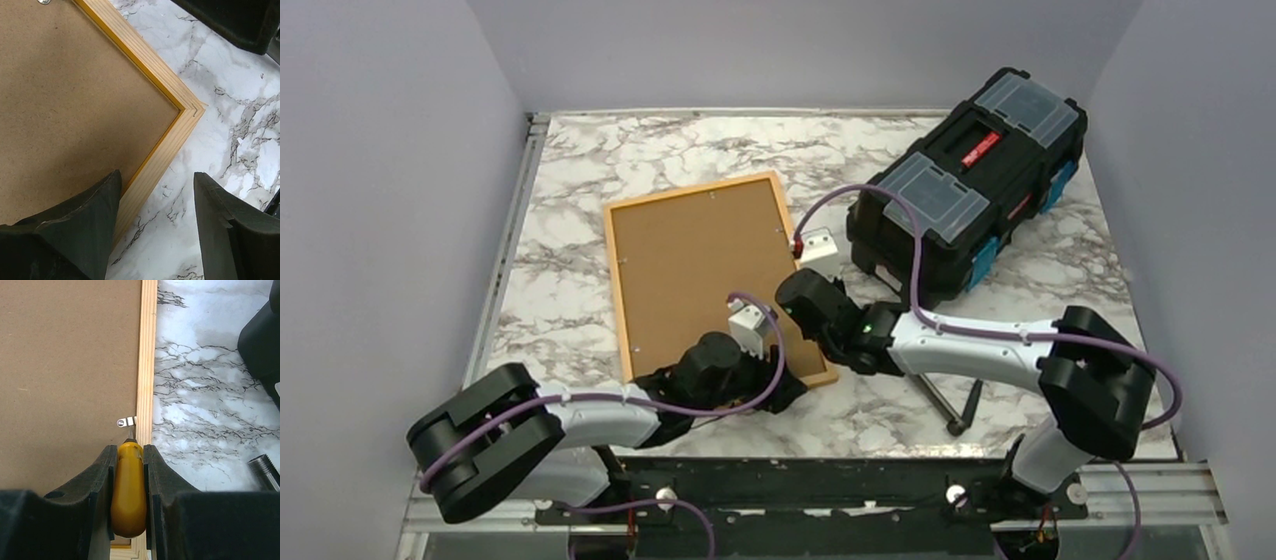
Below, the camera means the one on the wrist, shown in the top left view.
<question>How far is the board @ (51, 103) laterally from where the fingertips are?</question>
<answer>6.2 cm to the left</answer>
<question>What's the forward offset of the board @ (51, 103) from the fingertips along the tool axis?</question>
<answer>approximately 2.8 cm</answer>
